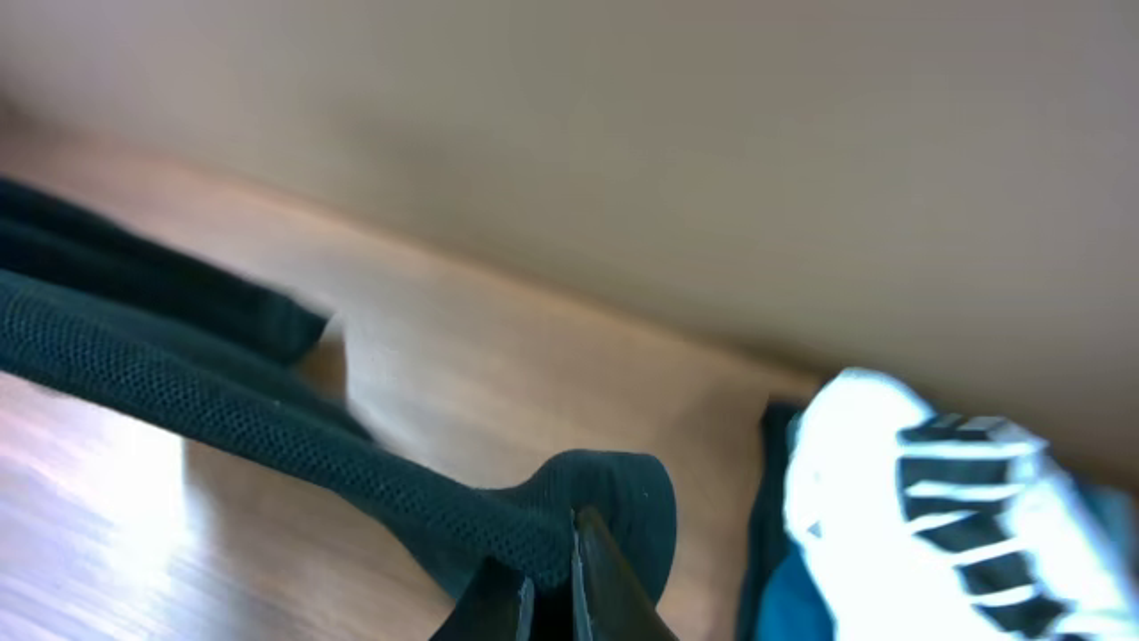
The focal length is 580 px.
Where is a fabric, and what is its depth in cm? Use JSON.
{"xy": [935, 508], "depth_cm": 38.9}
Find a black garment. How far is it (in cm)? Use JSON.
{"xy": [769, 543], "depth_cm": 46.4}
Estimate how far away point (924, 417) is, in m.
0.406
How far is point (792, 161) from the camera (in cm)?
39.7
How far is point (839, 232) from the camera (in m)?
0.431
